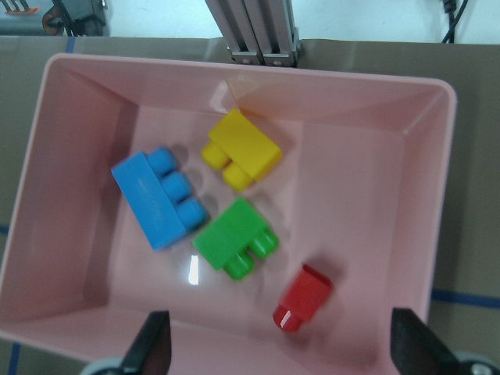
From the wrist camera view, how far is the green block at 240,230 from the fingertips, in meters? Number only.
0.168
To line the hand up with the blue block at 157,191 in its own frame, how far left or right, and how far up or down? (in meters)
left by 0.101, up by 0.033
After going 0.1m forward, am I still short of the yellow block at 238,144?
Yes.
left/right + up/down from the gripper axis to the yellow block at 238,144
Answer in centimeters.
left by 2.4, up by 7.7
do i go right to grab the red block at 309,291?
Yes.
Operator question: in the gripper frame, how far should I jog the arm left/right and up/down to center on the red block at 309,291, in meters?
right by 0.039, down by 0.051
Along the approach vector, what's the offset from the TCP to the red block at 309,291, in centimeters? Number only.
15.5
